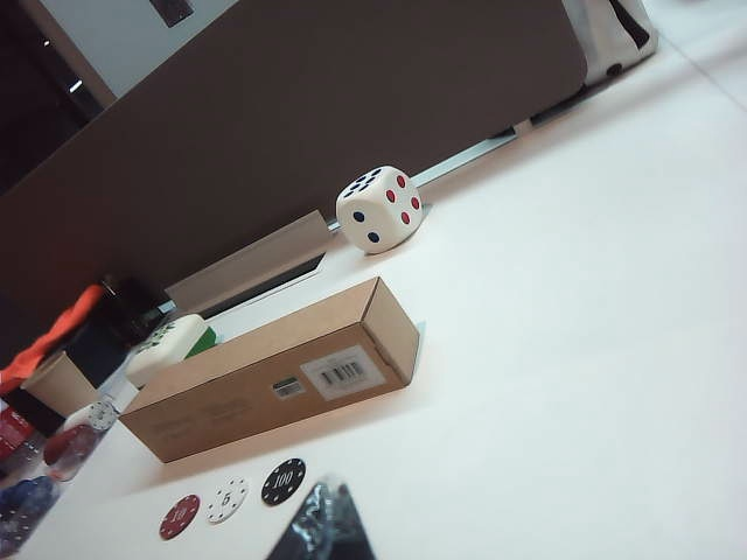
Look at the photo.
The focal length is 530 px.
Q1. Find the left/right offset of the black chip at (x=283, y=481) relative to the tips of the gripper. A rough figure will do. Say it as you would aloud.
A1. Seven centimetres left

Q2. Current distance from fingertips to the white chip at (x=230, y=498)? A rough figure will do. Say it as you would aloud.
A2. Thirty-six centimetres

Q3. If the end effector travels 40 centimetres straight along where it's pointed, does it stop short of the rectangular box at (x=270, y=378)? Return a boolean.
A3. False

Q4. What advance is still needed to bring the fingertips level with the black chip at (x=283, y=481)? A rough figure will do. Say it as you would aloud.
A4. Nineteen centimetres

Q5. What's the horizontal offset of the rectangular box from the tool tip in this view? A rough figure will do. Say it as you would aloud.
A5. Nine centimetres left

